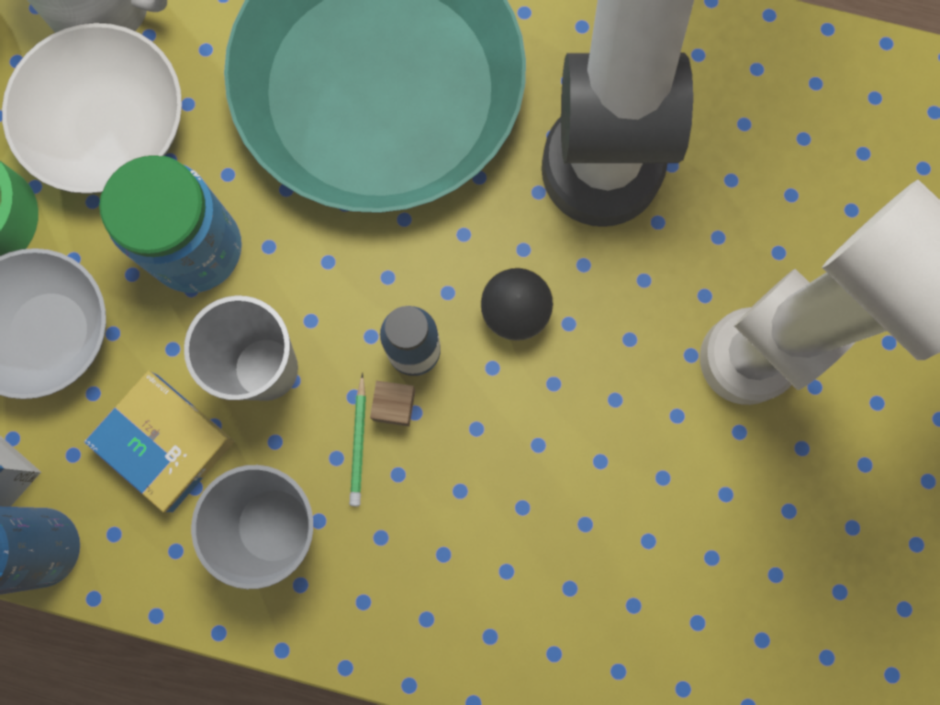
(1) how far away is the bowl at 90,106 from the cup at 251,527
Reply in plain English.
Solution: Roughly 37.5 cm.
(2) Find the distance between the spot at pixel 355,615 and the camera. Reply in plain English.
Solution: 76.8 cm.
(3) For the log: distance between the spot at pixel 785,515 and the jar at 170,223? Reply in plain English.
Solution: Just about 51.1 cm.
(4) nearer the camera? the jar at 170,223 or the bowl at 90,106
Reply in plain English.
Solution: It's the jar.
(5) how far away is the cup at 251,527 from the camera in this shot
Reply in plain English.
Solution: 77.5 cm, roughly.
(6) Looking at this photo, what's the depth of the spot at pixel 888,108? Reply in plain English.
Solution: I'd estimate 83.5 cm.
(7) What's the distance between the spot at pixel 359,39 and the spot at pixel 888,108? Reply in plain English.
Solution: Roughly 44.6 cm.
